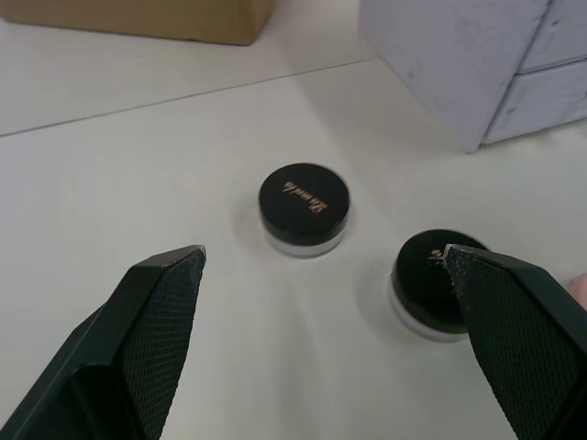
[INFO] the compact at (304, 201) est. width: 0.048 m.
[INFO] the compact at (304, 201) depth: 0.202 m.
